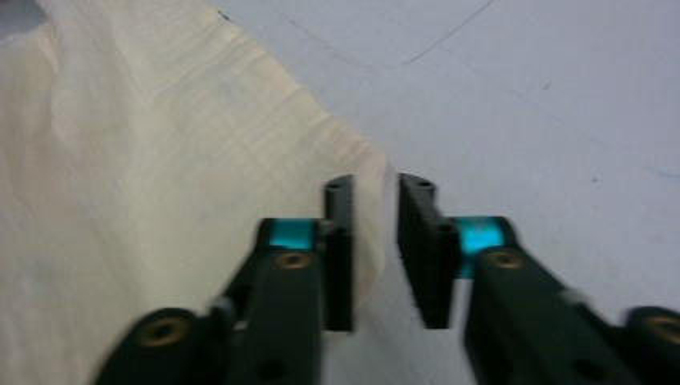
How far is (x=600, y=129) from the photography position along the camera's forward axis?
14.7cm

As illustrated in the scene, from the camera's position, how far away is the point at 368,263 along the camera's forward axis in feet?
0.414

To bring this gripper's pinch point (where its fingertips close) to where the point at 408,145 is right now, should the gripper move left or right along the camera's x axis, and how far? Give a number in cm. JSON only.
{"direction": "right", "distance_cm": 2.1}

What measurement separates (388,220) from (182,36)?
6.49 inches

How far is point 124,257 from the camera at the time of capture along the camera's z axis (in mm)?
140

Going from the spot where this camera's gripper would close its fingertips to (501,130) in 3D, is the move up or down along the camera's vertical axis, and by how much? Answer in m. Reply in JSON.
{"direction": "up", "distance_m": 0.033}

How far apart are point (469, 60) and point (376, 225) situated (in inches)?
4.03

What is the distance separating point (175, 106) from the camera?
175 mm

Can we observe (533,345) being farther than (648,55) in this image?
No

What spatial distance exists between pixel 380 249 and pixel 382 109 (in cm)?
7.1

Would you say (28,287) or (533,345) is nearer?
(533,345)

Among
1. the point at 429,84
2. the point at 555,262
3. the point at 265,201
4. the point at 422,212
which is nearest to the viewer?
the point at 422,212

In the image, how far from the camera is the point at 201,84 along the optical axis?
180 millimetres

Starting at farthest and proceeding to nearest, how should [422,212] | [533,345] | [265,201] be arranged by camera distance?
[265,201] → [422,212] → [533,345]

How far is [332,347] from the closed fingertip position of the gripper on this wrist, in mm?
48

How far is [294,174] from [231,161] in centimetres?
3.0

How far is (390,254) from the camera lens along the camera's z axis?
12.2 centimetres

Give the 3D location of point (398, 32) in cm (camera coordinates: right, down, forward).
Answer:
(3.1, -8.4, 18.3)

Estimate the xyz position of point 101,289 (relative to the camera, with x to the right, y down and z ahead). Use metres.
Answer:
(-0.093, 0.038, 0.135)

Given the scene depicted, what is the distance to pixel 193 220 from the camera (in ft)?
0.476

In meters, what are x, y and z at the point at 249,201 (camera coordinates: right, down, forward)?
(-0.038, 0.004, 0.147)

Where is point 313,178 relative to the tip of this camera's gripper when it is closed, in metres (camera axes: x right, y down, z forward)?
(-0.020, -0.012, 0.036)

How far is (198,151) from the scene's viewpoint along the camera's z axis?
161 mm

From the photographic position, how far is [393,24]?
186 mm

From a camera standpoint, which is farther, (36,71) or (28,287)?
(36,71)

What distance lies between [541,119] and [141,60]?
20.7 centimetres

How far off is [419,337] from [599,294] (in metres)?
0.063
